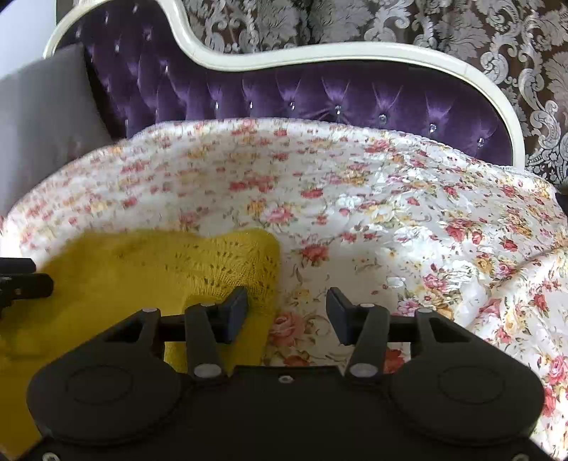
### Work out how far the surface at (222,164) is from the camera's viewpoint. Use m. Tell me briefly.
About 0.353 m from the camera.

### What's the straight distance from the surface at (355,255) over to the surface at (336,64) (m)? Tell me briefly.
~0.402 m

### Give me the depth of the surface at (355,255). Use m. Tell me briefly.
It's 0.206 m away.

